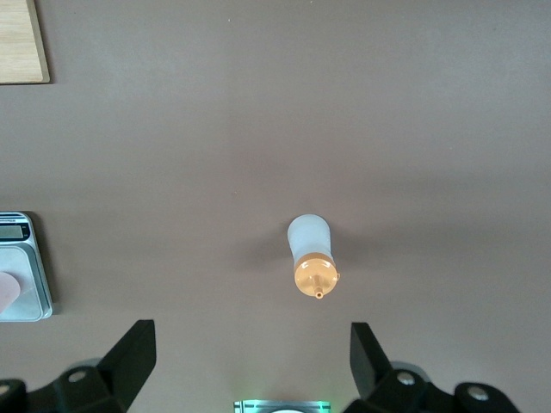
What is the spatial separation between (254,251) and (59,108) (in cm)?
38.3

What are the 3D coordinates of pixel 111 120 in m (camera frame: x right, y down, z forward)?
(-0.261, -0.137, 0.519)

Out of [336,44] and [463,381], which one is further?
[463,381]

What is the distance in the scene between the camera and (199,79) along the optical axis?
0.498 meters

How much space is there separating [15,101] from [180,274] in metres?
0.376

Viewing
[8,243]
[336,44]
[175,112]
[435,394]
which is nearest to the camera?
[435,394]

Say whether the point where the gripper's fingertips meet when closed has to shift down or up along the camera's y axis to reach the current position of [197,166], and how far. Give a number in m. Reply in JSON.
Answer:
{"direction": "up", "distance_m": 0.127}

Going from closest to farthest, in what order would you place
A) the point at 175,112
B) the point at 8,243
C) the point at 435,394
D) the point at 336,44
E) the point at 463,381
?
the point at 435,394 < the point at 336,44 < the point at 175,112 < the point at 8,243 < the point at 463,381

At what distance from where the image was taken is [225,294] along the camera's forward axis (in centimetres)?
60.3

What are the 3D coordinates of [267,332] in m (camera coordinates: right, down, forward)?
(-0.020, 0.234, 0.624)

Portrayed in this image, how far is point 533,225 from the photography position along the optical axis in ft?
1.809

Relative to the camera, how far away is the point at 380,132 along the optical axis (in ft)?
1.687

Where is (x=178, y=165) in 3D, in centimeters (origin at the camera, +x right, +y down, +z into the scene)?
(-16.0, -6.8, 53.6)

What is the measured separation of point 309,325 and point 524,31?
573 mm

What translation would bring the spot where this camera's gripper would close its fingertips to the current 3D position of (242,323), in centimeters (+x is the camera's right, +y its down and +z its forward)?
(-5.5, 15.7, 45.6)

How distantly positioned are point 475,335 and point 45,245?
80.0 cm

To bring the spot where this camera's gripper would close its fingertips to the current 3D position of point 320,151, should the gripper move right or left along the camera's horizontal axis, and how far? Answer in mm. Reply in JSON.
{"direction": "right", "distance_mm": 78}

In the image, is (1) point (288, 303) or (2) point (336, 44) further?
(1) point (288, 303)

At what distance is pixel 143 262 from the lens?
1.931 feet

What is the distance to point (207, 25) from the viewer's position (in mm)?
477

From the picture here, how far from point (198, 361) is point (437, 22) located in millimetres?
705

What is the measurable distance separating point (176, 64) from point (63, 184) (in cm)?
27.8

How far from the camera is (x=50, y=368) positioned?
66.1 centimetres

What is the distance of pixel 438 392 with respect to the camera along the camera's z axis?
10.6 centimetres

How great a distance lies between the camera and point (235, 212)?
55.7 cm

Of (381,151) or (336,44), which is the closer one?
(336,44)

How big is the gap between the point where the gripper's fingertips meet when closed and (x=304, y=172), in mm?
393
